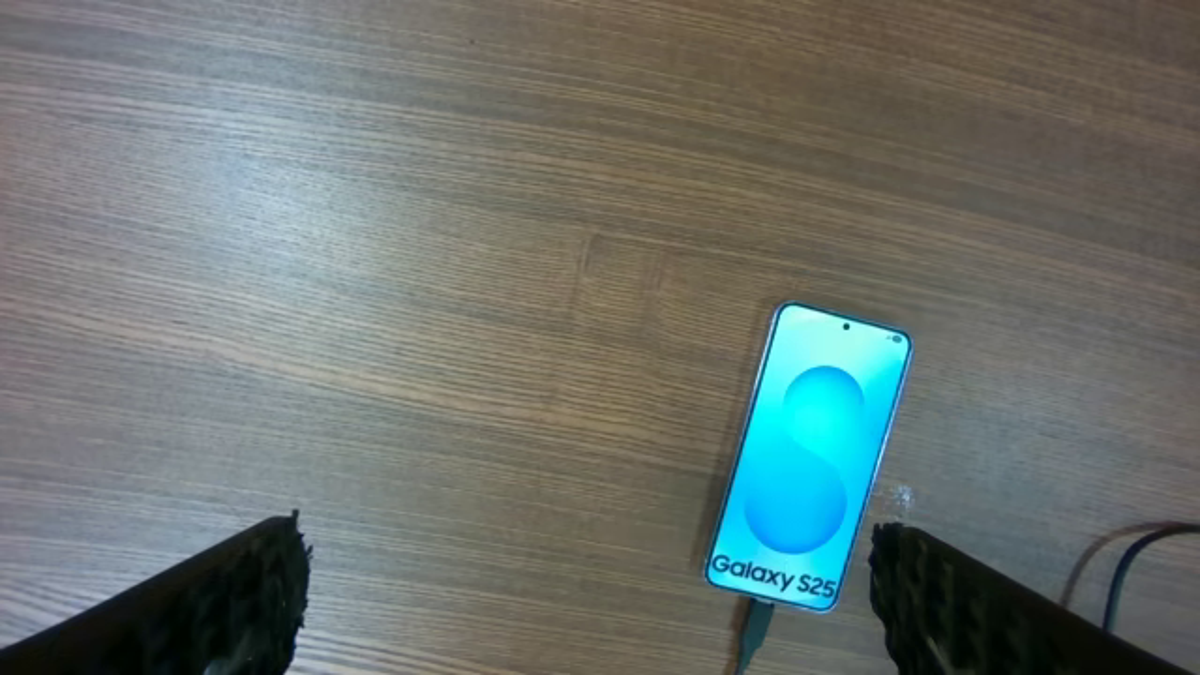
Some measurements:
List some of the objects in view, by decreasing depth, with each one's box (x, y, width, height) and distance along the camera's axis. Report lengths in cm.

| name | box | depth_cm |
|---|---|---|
| black charging cable | [735, 598, 39, 77] | 31.0 |
| blue screen smartphone | [705, 304, 206, 307] | 29.7 |

